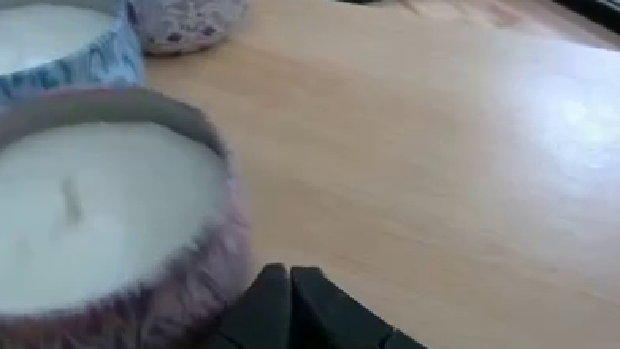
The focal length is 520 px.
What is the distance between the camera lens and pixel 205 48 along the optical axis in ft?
0.620

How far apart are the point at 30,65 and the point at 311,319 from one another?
8.8cm

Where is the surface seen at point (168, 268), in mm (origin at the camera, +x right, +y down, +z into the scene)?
(-21, 14, 74)

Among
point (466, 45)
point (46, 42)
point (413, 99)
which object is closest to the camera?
point (46, 42)

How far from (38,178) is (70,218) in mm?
14

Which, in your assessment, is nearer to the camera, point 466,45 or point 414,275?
point 414,275

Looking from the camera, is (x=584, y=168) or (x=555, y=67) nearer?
(x=584, y=168)

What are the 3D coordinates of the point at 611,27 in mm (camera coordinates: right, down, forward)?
(286, -139, 536)

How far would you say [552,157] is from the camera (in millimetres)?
153

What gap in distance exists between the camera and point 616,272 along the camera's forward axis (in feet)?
0.404

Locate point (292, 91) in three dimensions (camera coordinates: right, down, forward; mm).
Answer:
(-6, -27, 171)

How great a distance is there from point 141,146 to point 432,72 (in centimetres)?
11.4

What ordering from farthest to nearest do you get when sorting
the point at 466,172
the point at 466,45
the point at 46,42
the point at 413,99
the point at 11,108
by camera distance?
the point at 466,45 → the point at 413,99 → the point at 466,172 → the point at 46,42 → the point at 11,108

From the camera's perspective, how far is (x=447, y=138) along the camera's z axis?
15.7 cm

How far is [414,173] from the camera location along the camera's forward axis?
14.4 centimetres

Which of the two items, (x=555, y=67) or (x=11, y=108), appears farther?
(x=555, y=67)

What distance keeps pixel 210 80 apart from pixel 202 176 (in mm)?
86

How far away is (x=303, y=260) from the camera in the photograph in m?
0.119

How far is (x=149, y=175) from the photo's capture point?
9.7cm

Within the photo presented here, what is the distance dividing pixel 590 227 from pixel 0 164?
13.6cm

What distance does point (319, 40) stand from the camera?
0.198m

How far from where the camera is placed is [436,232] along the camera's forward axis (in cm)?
12.9

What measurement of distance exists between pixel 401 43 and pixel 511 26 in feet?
1.284
